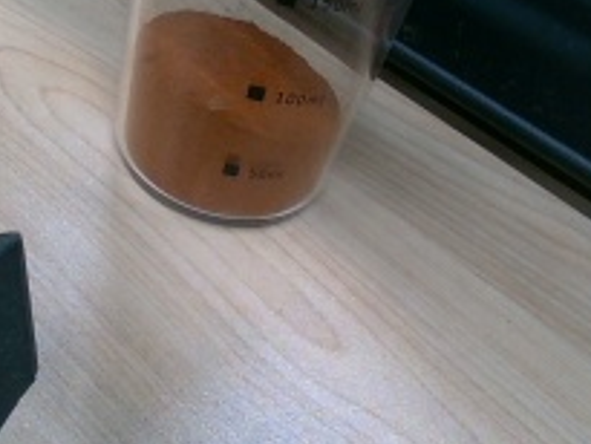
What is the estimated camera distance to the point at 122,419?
0.144 metres

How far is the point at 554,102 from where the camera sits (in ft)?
0.874

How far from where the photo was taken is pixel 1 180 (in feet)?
0.581

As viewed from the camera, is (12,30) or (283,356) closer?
(283,356)

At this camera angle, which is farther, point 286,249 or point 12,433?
point 286,249

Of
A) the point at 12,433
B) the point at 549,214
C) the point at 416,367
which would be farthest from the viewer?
the point at 549,214

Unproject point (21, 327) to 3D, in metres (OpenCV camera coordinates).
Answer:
(-0.039, 0.015, 0.088)

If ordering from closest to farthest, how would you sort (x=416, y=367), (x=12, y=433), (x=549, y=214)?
(x=12, y=433)
(x=416, y=367)
(x=549, y=214)

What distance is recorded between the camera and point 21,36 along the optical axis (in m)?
0.221

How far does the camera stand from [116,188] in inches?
7.39

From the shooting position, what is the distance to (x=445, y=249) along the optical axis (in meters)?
0.213

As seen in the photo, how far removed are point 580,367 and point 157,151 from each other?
14.4cm

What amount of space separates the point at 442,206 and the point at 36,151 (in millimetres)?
138

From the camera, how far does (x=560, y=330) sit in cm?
20.4

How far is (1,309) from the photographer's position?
8.3 centimetres

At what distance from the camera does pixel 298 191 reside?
0.192 meters

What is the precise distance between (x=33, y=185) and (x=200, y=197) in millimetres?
48

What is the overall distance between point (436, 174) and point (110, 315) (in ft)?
0.437

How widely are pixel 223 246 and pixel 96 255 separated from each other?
37mm

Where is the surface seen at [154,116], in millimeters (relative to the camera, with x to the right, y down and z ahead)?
(-40, -30, 175)

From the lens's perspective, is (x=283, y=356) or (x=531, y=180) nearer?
(x=283, y=356)

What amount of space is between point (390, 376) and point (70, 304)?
8.7cm

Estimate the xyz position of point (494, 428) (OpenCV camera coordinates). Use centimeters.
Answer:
(5.4, 5.6, 17.2)
